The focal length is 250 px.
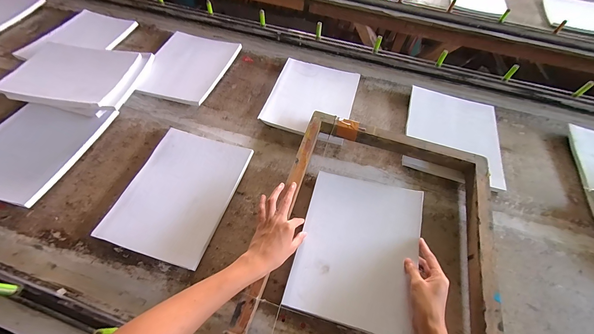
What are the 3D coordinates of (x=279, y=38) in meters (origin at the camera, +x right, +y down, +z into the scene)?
(-0.057, -0.424, 0.838)

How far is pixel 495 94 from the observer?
74.9 cm

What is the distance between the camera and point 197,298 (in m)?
0.33

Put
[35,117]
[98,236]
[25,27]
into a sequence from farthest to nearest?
[25,27] → [35,117] → [98,236]

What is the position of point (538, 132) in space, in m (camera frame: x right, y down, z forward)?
(0.641, -0.091, 0.672)

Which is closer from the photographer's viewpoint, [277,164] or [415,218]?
[415,218]

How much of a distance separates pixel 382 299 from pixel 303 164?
0.928 feet

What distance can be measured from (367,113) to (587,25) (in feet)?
3.59

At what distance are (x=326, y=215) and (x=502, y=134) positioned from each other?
0.54 metres

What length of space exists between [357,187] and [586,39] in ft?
3.77

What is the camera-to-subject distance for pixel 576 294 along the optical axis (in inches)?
18.24

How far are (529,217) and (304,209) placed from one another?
48.2 centimetres

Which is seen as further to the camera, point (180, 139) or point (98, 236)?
point (180, 139)

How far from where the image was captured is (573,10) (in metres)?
1.06

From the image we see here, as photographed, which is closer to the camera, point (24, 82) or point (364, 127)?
point (364, 127)

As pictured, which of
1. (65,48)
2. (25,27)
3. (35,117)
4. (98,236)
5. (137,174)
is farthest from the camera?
(25,27)

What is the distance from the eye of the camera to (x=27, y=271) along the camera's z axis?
44.3 cm

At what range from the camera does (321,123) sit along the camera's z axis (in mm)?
615

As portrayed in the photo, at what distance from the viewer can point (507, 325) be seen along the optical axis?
0.43 metres

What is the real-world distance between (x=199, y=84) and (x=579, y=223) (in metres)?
0.95

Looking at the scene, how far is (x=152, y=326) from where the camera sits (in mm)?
288

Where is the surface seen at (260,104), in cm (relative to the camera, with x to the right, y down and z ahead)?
(-9.9, -17.0, 68.9)

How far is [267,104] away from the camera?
0.66 meters
